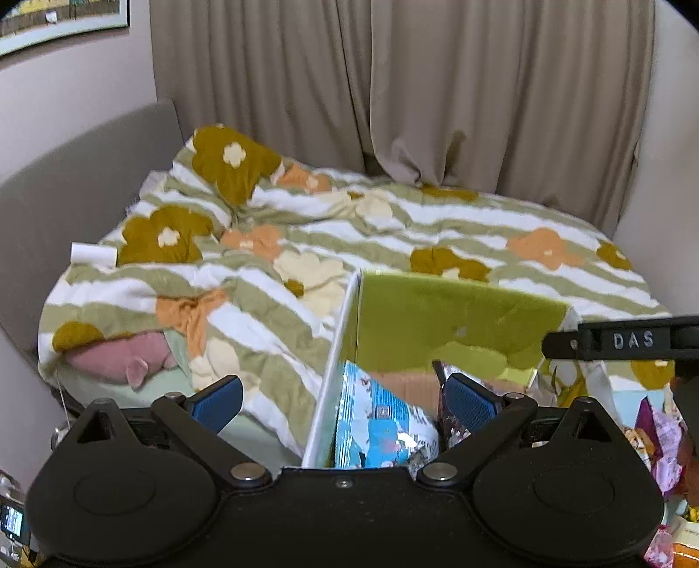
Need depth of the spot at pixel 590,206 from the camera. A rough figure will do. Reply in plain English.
Seen from the camera, the spot at pixel 590,206 lies at a depth of 115 cm.
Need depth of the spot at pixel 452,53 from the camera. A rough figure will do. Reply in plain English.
Seen from the camera, the spot at pixel 452,53 lies at a depth of 86 cm.
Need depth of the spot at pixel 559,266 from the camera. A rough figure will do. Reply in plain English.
Seen from the camera, the spot at pixel 559,266 lies at a depth of 83 cm.
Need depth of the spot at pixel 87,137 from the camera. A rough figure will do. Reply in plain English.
Seen from the camera, the spot at pixel 87,137 lies at a depth of 69 cm.
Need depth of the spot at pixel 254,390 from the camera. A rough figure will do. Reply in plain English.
Seen from the camera, the spot at pixel 254,390 lies at a depth of 54 cm.
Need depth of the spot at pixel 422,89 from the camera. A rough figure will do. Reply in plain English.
Seen from the camera, the spot at pixel 422,89 lies at a depth of 98 cm.
